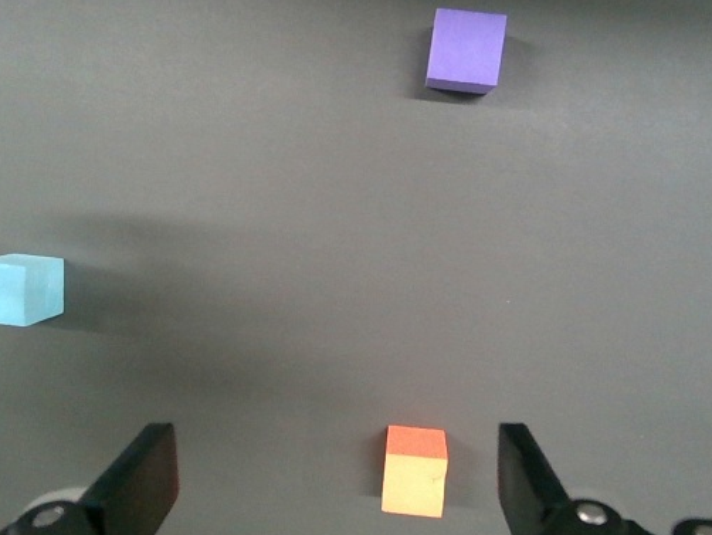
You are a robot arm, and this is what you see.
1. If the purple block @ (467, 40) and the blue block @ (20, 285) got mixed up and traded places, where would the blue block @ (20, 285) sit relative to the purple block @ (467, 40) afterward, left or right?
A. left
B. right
B
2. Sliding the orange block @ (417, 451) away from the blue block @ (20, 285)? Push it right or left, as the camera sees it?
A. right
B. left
A
